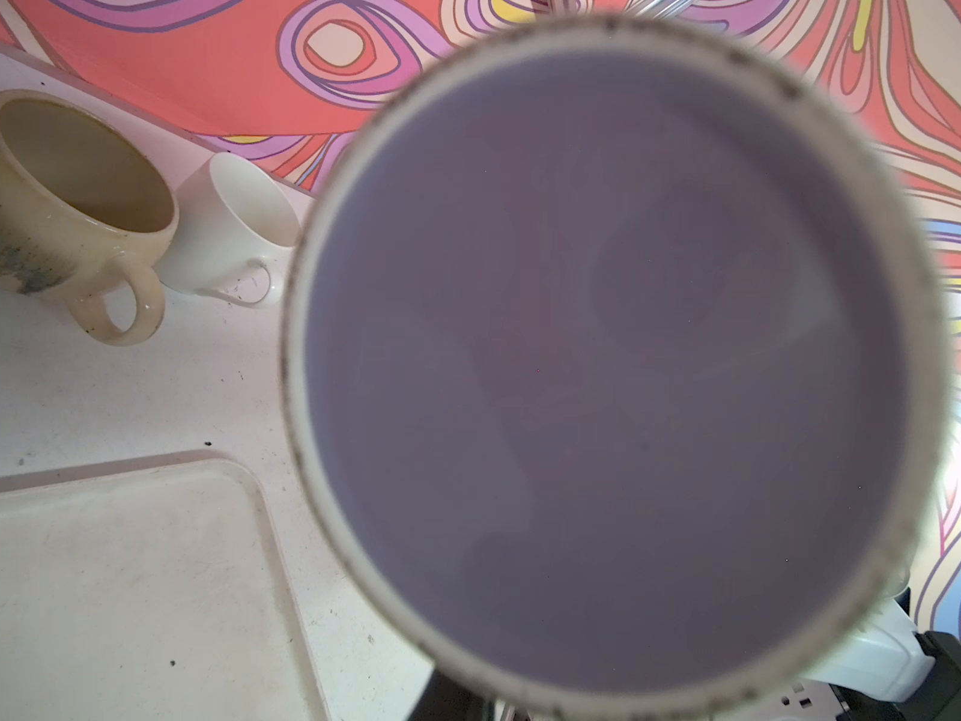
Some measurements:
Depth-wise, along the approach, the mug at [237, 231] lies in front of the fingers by 26 centimetres.
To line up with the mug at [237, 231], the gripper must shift left.
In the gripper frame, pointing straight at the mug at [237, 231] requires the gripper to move up.
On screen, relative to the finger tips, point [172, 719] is lower.
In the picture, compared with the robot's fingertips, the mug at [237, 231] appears higher.
